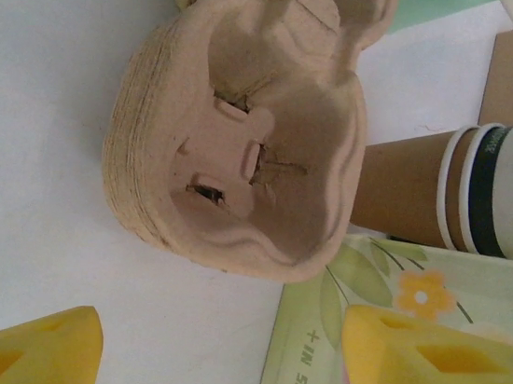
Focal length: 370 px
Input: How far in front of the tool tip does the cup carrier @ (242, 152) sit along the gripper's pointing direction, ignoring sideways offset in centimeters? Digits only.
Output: 10
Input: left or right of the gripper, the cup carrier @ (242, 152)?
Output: right
